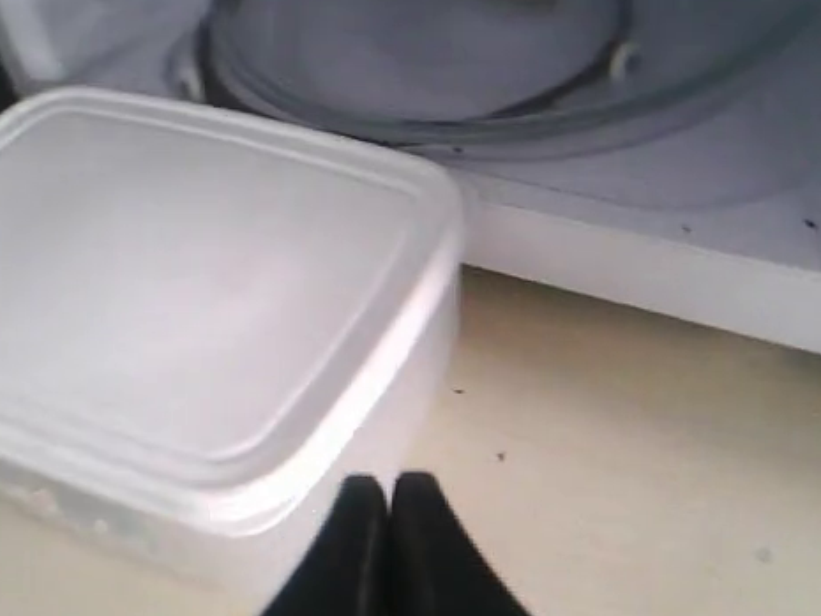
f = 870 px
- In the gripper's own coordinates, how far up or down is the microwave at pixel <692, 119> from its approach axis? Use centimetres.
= 2.8 up
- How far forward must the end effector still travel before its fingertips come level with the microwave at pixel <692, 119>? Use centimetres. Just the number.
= 19.3
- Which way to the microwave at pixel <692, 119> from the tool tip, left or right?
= right
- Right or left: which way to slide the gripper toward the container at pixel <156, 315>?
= left
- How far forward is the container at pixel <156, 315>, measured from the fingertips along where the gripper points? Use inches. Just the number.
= 4.7
